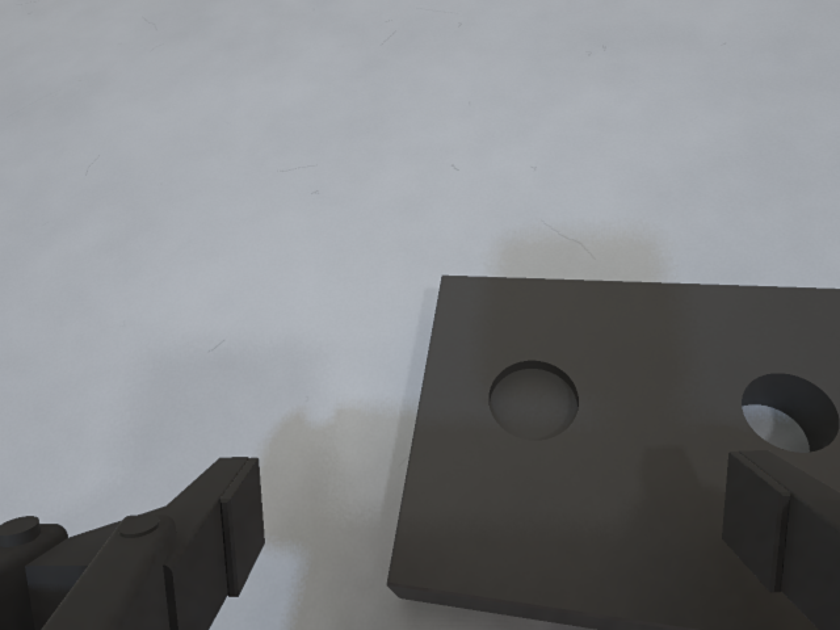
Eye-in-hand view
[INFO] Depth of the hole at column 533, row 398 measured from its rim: 4 mm
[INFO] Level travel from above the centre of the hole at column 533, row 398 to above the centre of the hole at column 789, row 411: 52 mm
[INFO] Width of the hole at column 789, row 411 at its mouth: 18 mm
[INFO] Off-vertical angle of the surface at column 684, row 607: 90 deg
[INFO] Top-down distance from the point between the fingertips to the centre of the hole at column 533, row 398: 30 mm
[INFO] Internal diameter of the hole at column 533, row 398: 20 mm
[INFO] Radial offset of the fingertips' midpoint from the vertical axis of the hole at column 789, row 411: 65 mm
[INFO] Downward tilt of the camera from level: 54 deg
